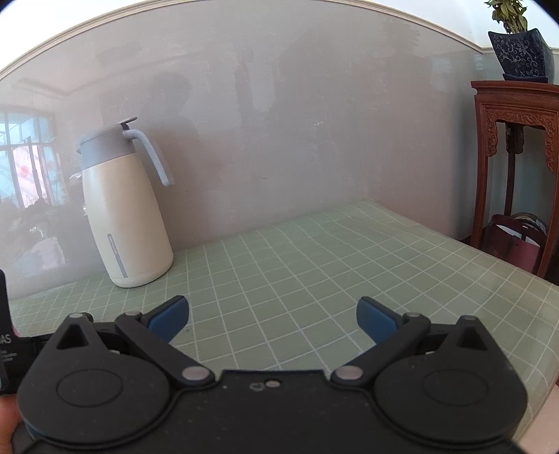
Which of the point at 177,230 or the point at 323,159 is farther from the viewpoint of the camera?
the point at 323,159

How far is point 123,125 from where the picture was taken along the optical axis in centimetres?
33.2

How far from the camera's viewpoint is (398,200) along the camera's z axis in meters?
0.65

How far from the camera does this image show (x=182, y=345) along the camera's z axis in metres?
0.25

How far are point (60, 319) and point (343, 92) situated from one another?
722 mm

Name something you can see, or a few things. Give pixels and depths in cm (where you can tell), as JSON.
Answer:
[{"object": "cloth", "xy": [314, 265], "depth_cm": 36.7}, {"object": "carved wooden stand", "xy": [517, 168]}]

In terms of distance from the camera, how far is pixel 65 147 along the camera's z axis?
37.2 centimetres

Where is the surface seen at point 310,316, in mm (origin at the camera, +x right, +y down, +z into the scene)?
(40, 87, 272)

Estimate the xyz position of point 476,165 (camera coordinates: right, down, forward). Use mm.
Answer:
(773, -274, 747)

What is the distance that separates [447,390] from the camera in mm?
43

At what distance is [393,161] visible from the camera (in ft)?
2.00

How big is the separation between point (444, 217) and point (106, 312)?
951mm

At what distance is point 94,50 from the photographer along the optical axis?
12.72 inches

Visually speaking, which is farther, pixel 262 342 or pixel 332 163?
pixel 332 163

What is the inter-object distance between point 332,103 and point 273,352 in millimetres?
511

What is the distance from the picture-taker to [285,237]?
0.47 meters

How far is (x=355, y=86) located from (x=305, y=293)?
492 mm
